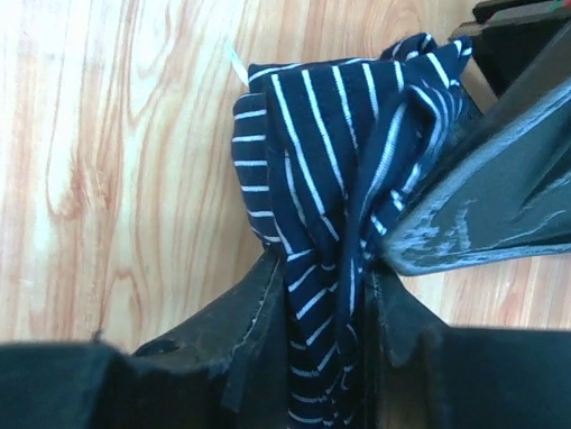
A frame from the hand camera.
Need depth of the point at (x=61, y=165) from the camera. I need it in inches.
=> about 5.8 inches
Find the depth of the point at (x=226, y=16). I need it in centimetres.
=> about 15.8 centimetres
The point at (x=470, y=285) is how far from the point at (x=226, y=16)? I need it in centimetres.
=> about 16.2 centimetres
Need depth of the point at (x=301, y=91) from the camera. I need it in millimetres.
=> about 120 millimetres
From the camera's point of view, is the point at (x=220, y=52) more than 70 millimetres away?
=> yes
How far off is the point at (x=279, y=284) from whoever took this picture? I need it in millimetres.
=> about 115 millimetres
